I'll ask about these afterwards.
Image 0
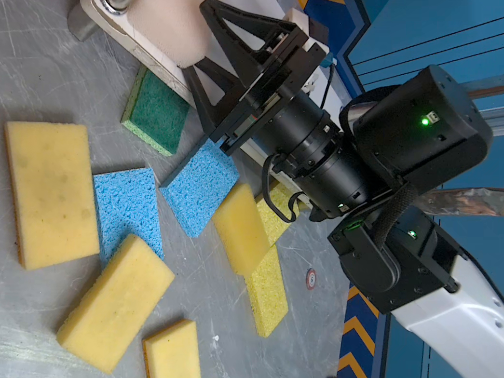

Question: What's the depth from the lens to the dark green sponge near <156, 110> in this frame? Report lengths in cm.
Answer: 34.7

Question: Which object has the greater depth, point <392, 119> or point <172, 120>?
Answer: point <172, 120>

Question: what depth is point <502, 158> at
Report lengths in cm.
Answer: 91.6

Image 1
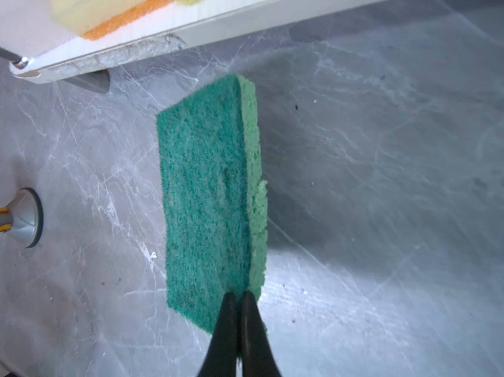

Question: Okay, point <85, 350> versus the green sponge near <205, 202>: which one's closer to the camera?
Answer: green sponge near <205, 202>

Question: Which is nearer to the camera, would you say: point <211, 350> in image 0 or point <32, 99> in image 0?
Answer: point <32, 99> in image 0

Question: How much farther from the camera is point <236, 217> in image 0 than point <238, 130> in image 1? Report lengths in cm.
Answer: 36.2

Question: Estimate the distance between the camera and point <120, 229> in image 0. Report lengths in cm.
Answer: 30.8

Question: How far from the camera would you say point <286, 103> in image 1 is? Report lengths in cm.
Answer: 15.0

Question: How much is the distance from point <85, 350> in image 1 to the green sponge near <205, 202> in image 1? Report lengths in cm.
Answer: 26.3

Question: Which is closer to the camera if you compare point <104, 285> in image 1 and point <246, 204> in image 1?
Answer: point <246, 204> in image 1

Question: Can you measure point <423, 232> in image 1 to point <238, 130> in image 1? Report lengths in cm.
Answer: 11.9

